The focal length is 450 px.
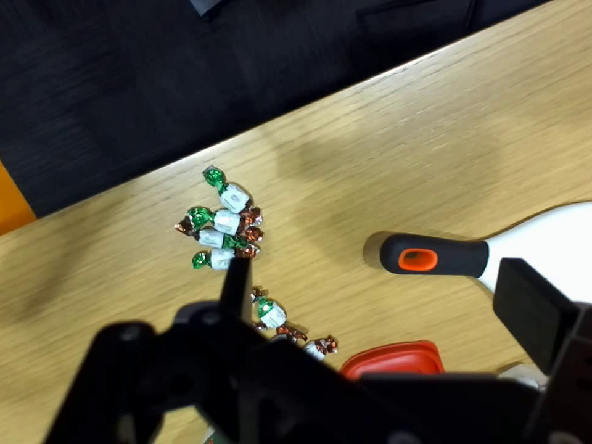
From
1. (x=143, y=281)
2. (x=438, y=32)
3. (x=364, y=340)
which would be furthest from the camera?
(x=438, y=32)

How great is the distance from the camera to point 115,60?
3.396ft

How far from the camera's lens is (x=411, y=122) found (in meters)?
0.399

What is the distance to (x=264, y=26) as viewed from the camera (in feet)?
3.448

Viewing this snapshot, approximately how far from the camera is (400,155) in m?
0.406

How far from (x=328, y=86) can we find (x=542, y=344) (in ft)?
3.413

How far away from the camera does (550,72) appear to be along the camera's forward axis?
39.8 cm

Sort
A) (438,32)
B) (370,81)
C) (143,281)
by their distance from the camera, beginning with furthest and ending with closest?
(438,32) > (143,281) > (370,81)

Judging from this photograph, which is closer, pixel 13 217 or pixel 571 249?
pixel 571 249

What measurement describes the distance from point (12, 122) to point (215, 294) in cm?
91.4

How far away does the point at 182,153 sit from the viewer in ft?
3.706

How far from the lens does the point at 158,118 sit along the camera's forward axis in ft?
3.583

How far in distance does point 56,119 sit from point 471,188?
3.265 feet

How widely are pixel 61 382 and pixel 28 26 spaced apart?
0.885 meters

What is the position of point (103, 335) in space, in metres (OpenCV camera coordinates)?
(-0.045, 0.027, 0.105)

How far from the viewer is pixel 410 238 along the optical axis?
0.395m

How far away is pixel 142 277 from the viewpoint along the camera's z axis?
41.2 cm

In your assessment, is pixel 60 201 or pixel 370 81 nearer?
pixel 370 81

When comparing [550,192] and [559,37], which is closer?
[559,37]

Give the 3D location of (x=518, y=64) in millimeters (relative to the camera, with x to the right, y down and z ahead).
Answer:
(191, -136, 394)

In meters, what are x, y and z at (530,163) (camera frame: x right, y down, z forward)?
(0.216, -0.054, 0.421)

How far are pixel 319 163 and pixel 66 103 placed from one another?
2.920 ft

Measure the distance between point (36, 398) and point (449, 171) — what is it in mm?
451
